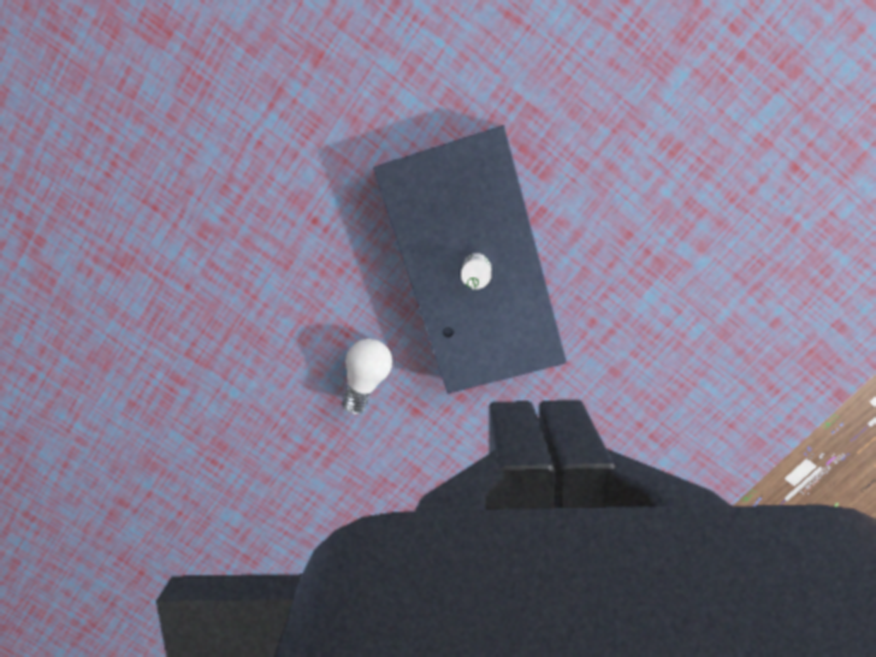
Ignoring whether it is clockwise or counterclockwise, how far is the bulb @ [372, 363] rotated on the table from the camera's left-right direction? 70 degrees
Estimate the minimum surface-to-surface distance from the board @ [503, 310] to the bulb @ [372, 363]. 2.1 cm
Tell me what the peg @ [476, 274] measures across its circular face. 1.2 cm
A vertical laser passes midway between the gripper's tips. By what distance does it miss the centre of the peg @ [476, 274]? 1.7 cm
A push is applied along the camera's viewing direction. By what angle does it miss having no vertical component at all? 71 degrees
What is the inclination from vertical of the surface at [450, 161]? 90 degrees
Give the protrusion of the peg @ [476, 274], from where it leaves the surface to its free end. 1.4 cm
